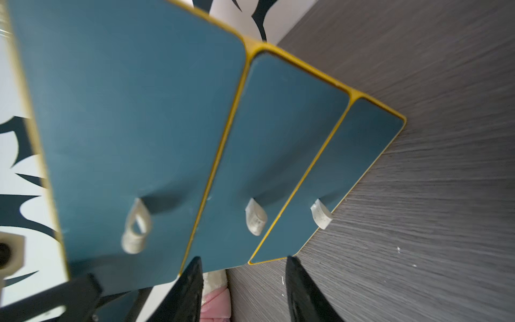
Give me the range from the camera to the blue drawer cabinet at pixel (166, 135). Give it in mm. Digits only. 84
